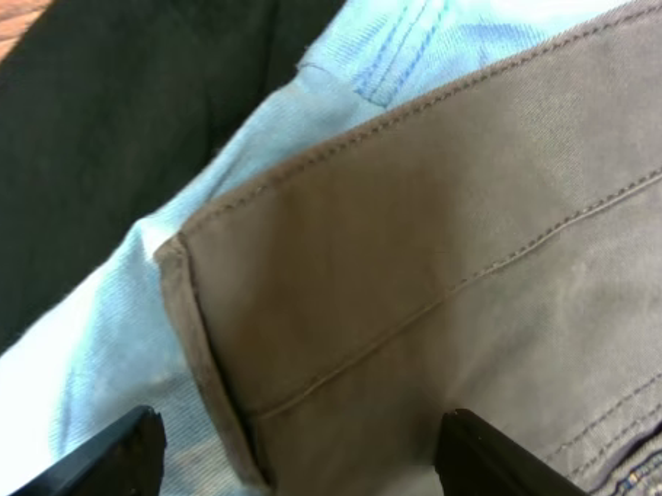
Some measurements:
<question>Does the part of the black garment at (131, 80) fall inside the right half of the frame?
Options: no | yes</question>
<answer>no</answer>
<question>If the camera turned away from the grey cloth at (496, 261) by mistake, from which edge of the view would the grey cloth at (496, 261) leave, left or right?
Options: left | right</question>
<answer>right</answer>
